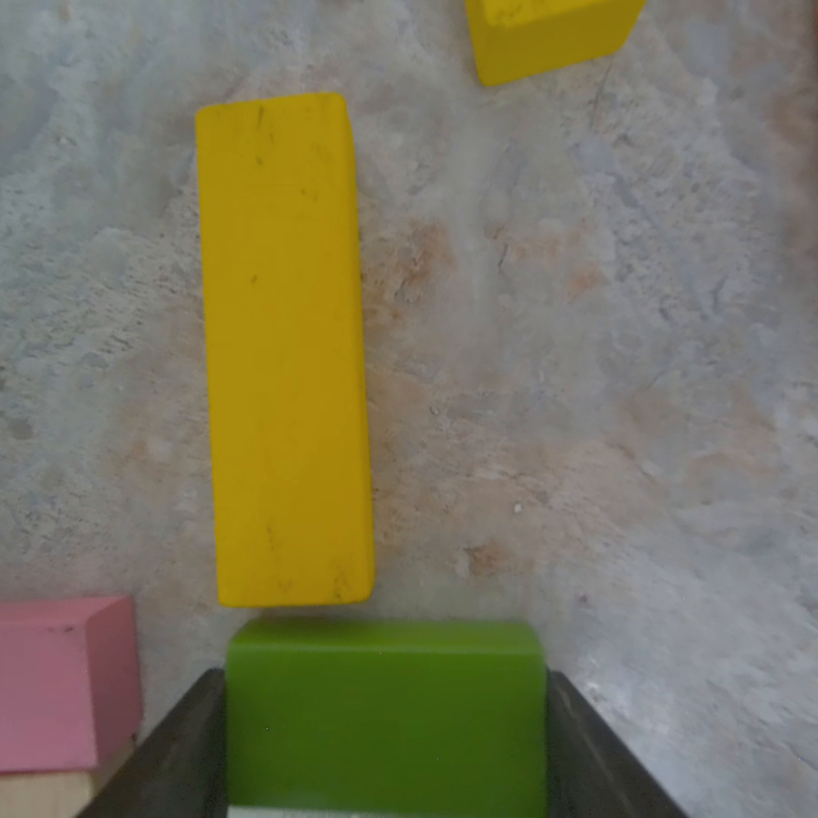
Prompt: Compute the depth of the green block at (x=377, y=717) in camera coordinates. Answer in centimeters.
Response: That's 8.2 centimeters.

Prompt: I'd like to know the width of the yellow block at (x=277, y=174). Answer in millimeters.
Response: The yellow block at (x=277, y=174): about 29 millimeters.

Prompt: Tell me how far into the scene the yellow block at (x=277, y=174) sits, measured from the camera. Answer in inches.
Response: That's 3.2 inches.

